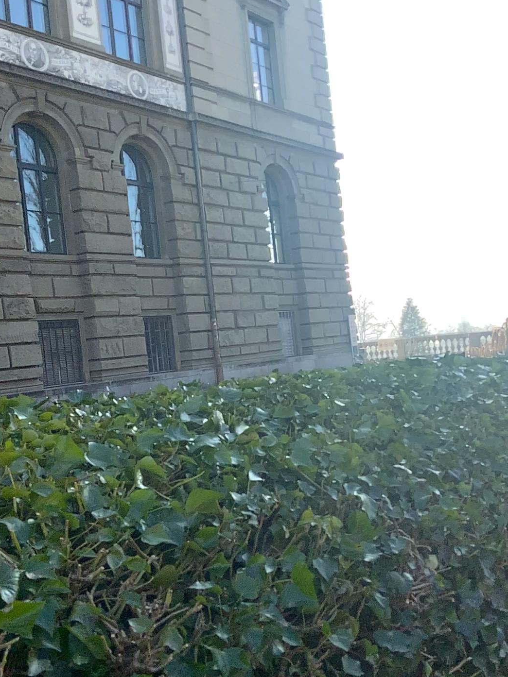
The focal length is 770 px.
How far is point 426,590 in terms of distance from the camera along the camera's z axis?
1.47 metres

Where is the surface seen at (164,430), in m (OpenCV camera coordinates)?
(-0.17, 0.18, 1.47)

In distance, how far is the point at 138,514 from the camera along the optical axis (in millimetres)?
1130

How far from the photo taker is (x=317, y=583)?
4.42 feet

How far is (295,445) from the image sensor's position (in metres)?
1.65

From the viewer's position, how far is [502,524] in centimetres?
190

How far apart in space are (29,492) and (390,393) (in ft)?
5.28

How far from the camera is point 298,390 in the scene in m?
2.19

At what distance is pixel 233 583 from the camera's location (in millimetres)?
1118

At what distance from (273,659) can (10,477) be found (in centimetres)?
46

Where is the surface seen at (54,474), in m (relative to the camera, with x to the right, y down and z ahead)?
(-0.29, 0.20, 1.13)

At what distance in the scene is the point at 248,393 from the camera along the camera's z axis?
2046 millimetres

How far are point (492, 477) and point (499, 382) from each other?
3.36ft

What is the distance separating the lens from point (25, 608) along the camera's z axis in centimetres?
88

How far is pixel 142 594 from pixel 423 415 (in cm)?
141

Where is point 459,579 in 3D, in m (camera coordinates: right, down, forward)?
(0.43, 0.50, 1.60)
